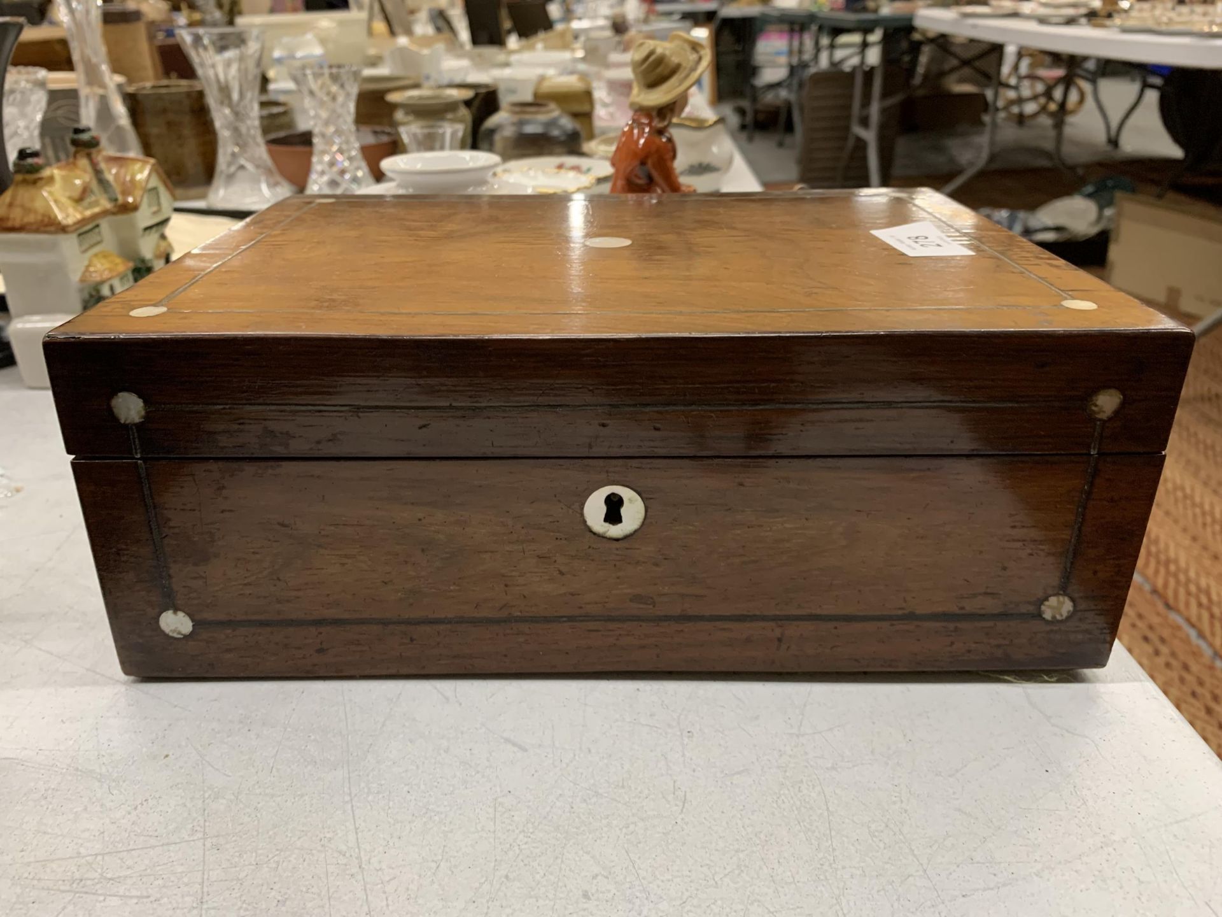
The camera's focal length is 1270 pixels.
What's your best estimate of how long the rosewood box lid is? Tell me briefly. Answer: Roughly 30.1 cm at its longest.
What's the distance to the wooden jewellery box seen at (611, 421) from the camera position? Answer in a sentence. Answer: I'd estimate 33.6 cm.
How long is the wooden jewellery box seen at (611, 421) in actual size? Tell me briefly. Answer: Roughly 29.9 cm at its longest.
